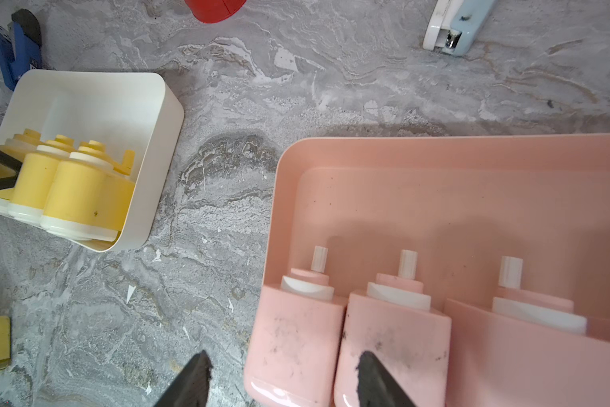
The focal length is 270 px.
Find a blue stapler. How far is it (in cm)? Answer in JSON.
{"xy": [19, 56], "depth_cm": 41.1}
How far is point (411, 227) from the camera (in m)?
0.220
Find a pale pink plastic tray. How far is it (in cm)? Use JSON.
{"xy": [569, 202], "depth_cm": 19.1}
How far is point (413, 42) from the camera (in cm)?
25.1
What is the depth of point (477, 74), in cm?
22.9
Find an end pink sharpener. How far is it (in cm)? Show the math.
Position in the image: (290, 362)
Edges: (254, 325), (339, 338)
Span in the image = √((339 − 254)² + (338 − 325)²) = 86 px
Physical span ≈ 5.2 cm
Depth = focal length × physical span ÷ span in the image = 270 × 5.2 ÷ 86 = 16.3 cm
